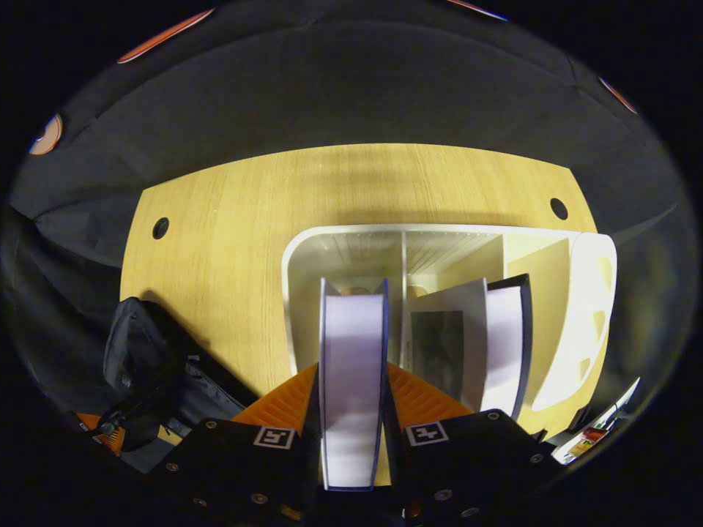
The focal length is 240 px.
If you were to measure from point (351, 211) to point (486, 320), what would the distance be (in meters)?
0.292

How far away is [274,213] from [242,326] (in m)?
0.219

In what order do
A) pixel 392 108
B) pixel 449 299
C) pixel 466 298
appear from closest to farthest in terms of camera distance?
pixel 466 298
pixel 449 299
pixel 392 108

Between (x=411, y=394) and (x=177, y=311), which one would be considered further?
(x=177, y=311)

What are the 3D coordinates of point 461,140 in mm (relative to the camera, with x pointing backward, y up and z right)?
(-339, 252, 201)

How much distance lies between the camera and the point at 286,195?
1.241 feet

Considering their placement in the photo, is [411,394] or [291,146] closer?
[411,394]

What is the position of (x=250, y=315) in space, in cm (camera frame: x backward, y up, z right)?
(-34.0, -9.2, -15.8)

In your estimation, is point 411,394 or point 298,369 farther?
point 298,369

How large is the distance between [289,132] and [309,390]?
1.293ft

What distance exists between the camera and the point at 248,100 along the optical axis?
21.9cm

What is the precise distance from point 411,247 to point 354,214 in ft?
0.602

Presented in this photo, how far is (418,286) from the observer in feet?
1.069

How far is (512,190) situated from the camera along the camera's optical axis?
1.141ft

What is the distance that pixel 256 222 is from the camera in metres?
0.373

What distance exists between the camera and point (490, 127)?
275mm

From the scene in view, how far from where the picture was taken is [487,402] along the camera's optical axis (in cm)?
9.2

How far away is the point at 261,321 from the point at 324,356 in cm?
25.5

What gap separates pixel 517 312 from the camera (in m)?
0.102

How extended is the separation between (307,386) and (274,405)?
0.085 feet

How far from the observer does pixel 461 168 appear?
0.361 m

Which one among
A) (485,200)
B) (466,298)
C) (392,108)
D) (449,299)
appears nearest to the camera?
(466,298)

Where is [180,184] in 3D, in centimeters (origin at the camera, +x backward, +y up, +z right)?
(-41.6, 21.7, -39.8)
